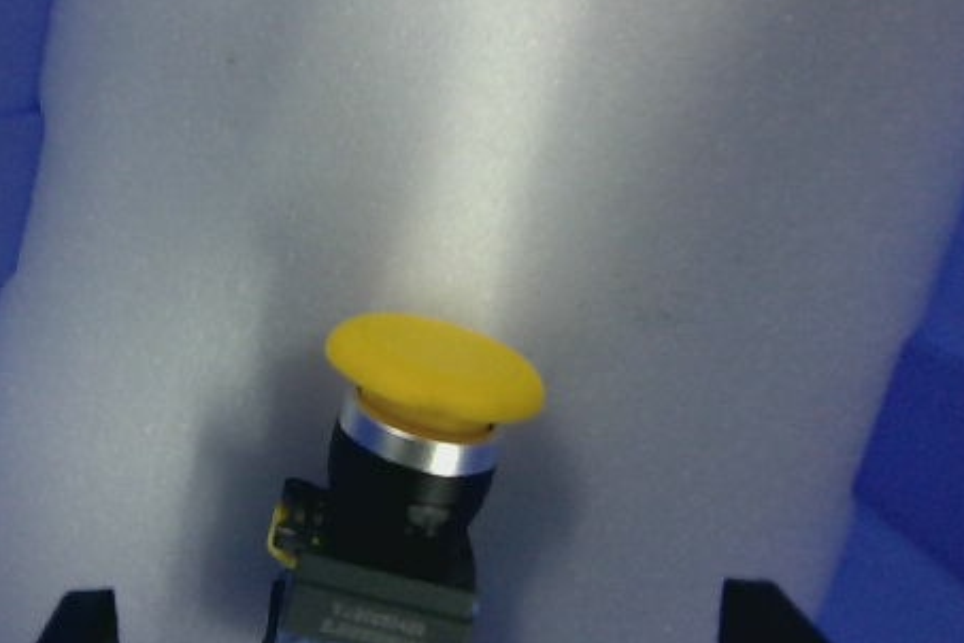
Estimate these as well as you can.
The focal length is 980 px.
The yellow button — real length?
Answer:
I'd put the yellow button at 42 millimeters.
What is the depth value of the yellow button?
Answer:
The depth is 175 millimeters.
